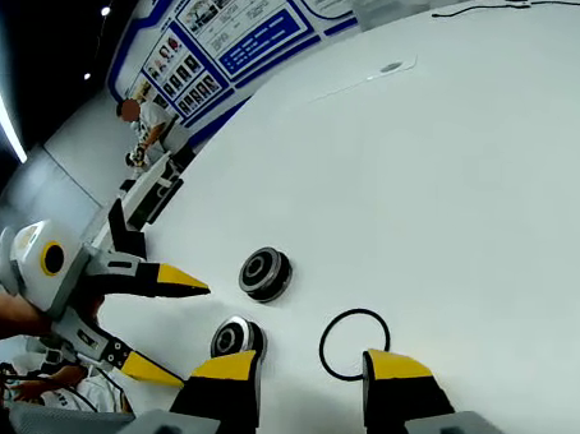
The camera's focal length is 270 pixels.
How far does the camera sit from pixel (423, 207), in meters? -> Pixel (423, 207) sits about 0.169 m away.
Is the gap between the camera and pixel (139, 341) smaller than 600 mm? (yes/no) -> yes
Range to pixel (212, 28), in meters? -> Approximately 2.082 m.
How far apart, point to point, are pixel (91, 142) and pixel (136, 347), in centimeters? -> About 440.0 cm, straight-line.
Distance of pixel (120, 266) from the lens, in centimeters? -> The camera is 20.9 cm from pixel (120, 266).
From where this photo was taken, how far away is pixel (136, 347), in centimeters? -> That's 29.2 cm.
